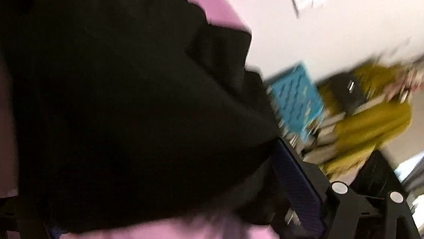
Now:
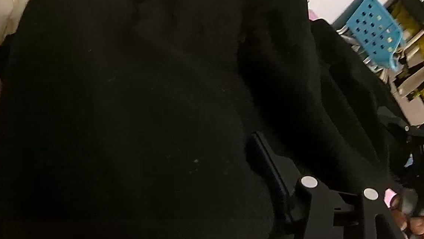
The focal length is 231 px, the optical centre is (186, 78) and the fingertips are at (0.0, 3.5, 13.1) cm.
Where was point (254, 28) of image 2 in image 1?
[203, 44]
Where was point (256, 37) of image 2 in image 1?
[200, 50]
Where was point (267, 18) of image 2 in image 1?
[215, 41]
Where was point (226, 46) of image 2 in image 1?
[177, 45]
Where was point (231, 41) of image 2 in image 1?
[182, 44]
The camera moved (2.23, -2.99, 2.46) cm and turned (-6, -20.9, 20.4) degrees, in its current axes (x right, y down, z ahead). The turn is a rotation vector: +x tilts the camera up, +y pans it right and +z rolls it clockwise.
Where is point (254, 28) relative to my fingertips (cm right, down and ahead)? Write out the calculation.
Same point in image 1: (203, 44)
Lens distortion: too large to triangulate
Depth by eye ≈ 16.6 cm
Right of the camera ≈ 5.2 cm
Down from the camera ≈ -3.8 cm
From the fingertips = (right, down, depth) − fingertips = (5.2, -3.8, 16.6) − (0.0, 3.5, 13.1) = (5.2, -7.3, 3.5) cm
Between the fingers? no
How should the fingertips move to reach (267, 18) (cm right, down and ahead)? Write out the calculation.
Same point in image 1: (215, 41)
Lens distortion: too large to triangulate
Depth by eye ≈ 16.8 cm
Right of the camera ≈ 6.4 cm
Down from the camera ≈ -4.6 cm
From the fingertips = (right, down, depth) − fingertips = (6.4, -4.6, 16.8) − (0.0, 3.5, 13.1) = (6.4, -8.1, 3.7) cm
Between the fingers? no
